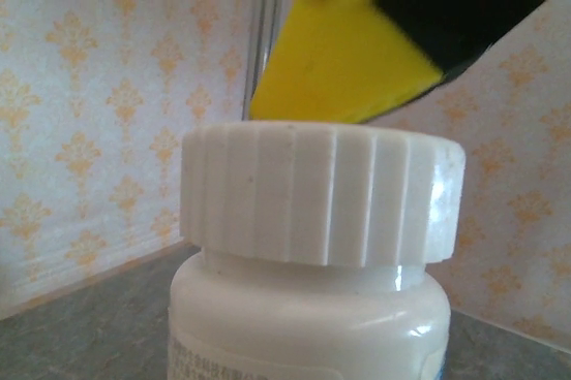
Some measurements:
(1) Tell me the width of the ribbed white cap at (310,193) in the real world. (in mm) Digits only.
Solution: 15
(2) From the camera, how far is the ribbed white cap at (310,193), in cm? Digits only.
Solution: 4.4
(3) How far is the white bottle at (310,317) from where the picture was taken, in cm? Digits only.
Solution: 4.6
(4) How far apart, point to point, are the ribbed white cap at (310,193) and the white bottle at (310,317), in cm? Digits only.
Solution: 1.4
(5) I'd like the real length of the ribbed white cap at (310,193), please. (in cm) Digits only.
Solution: 3.7
